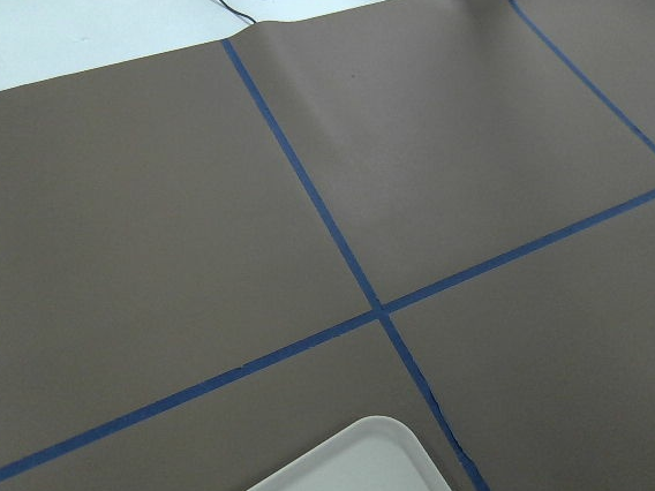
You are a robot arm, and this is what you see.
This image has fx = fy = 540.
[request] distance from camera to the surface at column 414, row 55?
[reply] about 67.3 centimetres
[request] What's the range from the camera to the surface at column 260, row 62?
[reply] about 64.3 centimetres
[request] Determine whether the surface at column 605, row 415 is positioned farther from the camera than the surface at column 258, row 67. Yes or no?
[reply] no
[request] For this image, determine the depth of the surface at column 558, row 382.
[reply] about 46.3 centimetres
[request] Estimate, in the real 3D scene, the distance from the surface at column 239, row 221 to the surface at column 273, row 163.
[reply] about 8.1 centimetres
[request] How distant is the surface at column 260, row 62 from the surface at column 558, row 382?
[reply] about 47.4 centimetres
